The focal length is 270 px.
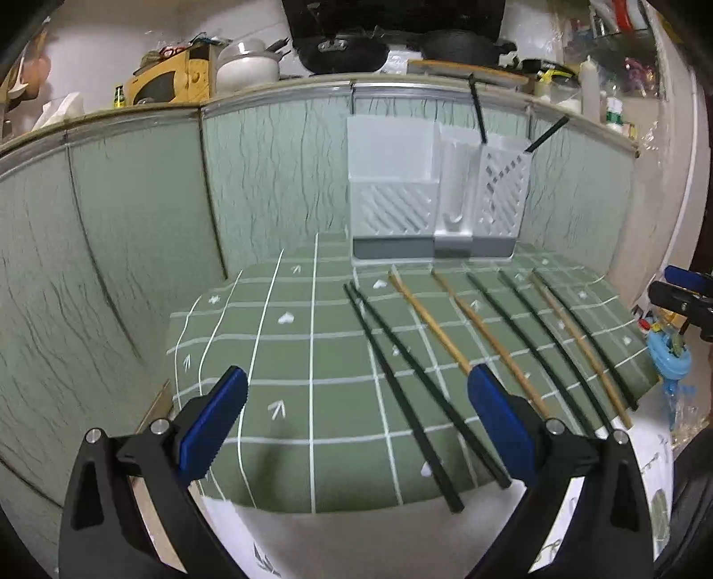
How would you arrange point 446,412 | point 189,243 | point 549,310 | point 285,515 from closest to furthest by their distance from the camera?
1. point 285,515
2. point 446,412
3. point 549,310
4. point 189,243

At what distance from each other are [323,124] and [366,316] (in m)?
0.56

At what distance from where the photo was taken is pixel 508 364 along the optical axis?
200 millimetres

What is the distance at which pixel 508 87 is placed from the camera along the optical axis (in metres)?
0.65

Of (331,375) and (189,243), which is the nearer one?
(331,375)

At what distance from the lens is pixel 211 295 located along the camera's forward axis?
29.6cm

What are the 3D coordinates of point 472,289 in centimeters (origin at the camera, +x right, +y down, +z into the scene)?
(13.3, -0.6, 29.6)

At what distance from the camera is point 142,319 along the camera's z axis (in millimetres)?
507

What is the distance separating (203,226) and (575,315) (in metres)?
0.90

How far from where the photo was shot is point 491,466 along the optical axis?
0.13 meters

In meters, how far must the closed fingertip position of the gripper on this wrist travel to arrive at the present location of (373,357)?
0.09

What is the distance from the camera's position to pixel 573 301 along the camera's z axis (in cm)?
27.6

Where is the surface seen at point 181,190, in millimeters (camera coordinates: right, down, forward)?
(-479, -284, 598)

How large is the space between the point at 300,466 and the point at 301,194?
0.68 m

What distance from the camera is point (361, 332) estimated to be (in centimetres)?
24.2

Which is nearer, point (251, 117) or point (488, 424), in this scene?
point (488, 424)

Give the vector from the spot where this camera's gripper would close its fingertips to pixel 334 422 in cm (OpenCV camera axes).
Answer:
(-1.4, 4.9, 3.6)

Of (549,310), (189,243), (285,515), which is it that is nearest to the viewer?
(285,515)

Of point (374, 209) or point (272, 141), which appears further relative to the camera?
point (272, 141)

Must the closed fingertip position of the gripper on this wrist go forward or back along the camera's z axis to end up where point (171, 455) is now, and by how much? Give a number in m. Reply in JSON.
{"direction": "back", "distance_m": 0.075}

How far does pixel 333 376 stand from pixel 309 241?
26.5cm

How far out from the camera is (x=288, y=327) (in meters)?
0.25

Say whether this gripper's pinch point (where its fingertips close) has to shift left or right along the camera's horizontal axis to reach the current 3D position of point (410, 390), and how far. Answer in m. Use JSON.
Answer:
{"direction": "right", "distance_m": 0.039}

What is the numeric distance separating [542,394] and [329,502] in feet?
0.58

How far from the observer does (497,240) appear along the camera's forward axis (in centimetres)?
33.5

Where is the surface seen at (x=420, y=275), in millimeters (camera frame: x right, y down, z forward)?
(76, -23, 320)

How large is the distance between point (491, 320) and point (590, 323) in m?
0.15
